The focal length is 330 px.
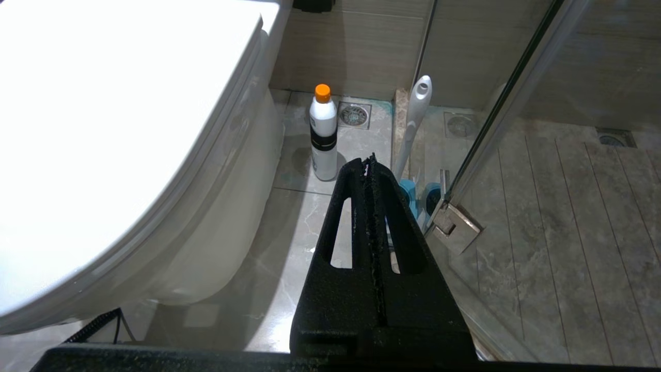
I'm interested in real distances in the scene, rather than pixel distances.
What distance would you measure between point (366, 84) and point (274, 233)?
529mm

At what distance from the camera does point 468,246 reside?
19.16 inches

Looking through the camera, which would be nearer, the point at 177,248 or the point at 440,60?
the point at 177,248

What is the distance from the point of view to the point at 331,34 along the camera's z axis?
35.23 inches

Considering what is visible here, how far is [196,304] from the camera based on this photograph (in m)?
0.734

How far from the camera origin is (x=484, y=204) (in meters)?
0.415

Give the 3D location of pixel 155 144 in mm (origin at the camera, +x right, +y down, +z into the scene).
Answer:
(-204, -50, 389)

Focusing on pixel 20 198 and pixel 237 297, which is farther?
pixel 237 297

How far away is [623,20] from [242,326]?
743mm

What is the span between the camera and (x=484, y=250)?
477 mm

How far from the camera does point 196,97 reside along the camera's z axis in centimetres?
44.2

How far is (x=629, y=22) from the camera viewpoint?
23.8 centimetres

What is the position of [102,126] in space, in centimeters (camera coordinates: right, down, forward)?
(-27.5, -7.4, 40.2)

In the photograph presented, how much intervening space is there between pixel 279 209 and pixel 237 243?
14.0 centimetres

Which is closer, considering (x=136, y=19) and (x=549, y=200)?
(x=549, y=200)

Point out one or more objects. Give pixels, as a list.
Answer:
- toilet [214, 200]

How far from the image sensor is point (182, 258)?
49.9cm

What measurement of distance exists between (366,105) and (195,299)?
2.418ft
